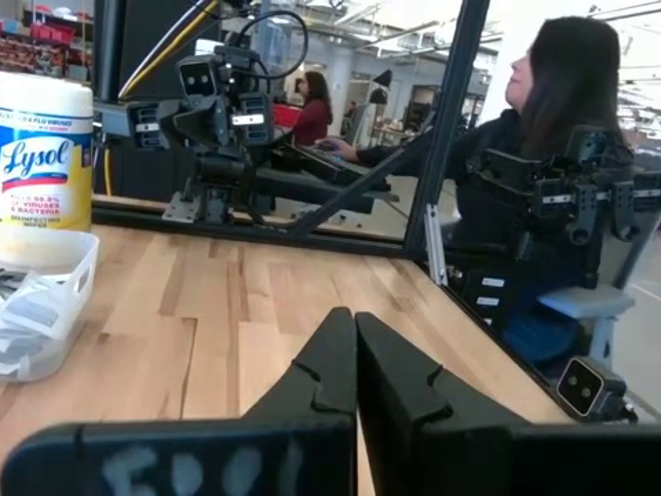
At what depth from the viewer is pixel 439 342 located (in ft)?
1.36

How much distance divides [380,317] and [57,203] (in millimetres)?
323

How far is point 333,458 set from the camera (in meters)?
0.04

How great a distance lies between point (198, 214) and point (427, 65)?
352.3cm

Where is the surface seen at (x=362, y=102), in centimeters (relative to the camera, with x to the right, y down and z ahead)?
(26.3, -120.2, 370.8)

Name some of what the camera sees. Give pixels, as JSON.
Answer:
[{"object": "person", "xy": [563, 124]}]

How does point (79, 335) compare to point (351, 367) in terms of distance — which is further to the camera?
point (79, 335)

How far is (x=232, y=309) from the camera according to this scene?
0.40 metres

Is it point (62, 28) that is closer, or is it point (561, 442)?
point (561, 442)

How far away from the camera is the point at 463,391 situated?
0.07 metres

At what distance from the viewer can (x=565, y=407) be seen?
36.9cm

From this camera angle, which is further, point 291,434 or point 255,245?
point 255,245

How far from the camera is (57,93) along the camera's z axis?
1.263 feet

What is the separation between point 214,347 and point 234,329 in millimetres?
30

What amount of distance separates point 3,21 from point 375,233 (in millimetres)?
2873

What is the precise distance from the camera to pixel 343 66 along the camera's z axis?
385.5 cm

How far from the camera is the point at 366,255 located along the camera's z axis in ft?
1.86

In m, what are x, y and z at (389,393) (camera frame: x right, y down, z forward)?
(0.010, 0.024, 0.073)
